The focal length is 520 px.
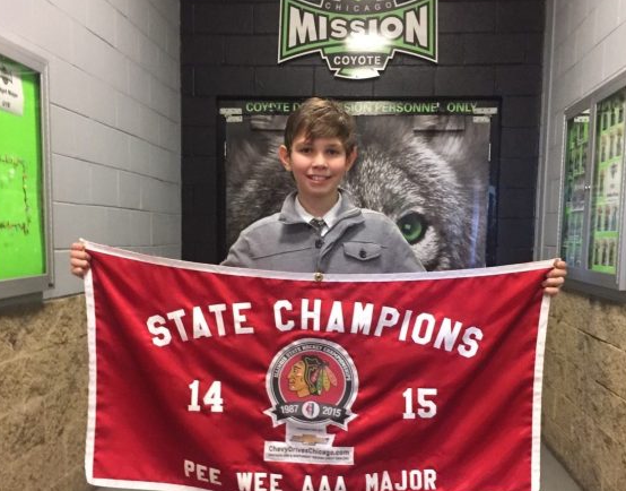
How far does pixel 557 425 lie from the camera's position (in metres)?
2.65

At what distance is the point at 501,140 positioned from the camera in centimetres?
328

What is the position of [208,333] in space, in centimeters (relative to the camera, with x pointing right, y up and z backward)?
(-28, -24, -141)

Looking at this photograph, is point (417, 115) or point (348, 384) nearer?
point (348, 384)

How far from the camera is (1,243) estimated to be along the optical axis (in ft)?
5.61

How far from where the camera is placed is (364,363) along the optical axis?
138cm

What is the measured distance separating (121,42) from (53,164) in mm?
908

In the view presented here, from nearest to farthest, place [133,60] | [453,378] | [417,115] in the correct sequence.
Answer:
[453,378] < [133,60] < [417,115]

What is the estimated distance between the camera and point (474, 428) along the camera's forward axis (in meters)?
1.39

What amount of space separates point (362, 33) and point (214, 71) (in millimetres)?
977

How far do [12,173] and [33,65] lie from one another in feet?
1.34

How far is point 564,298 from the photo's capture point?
8.72ft

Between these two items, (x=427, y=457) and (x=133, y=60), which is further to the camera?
(x=133, y=60)

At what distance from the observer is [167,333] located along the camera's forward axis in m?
1.42

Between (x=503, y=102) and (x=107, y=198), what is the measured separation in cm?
242

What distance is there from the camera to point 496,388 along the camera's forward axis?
4.57 ft

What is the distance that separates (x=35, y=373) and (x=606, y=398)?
224cm

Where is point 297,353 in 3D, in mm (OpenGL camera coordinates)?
(-41, -289, -1381)

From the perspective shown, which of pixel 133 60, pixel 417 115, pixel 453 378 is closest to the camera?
pixel 453 378

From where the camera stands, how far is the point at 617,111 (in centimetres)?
212

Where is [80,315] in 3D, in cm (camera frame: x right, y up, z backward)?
(-98, -29, -220)

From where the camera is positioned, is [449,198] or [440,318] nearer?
[440,318]

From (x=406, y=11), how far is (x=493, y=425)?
2659 millimetres
